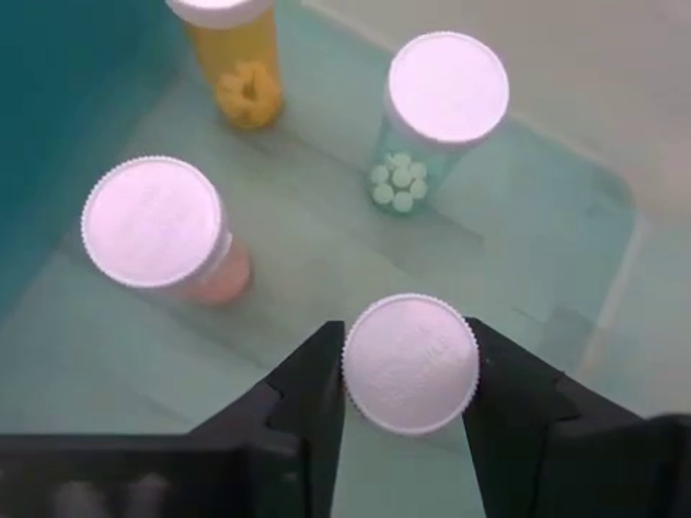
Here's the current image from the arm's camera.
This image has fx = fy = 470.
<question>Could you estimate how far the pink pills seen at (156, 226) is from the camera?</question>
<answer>0.092 m</answer>
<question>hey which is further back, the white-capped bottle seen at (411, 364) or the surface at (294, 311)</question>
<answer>the surface at (294, 311)</answer>
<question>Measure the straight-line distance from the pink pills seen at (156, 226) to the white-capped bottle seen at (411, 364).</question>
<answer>0.056 m</answer>
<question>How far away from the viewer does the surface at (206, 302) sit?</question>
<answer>0.149 m</answer>
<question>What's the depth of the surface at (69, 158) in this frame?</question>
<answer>0.143 m</answer>
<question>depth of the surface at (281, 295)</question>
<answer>0.155 m</answer>
